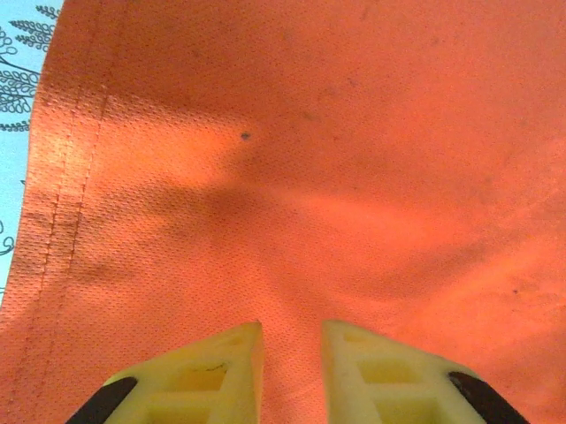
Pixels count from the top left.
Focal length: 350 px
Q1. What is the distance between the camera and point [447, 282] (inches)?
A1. 6.8 in

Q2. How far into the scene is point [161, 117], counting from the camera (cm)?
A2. 11.2 cm

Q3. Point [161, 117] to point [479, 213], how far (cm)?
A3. 15.1 cm

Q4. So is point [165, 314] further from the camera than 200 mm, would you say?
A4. no

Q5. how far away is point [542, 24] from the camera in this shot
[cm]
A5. 15.5 cm

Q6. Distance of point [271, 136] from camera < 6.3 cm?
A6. no

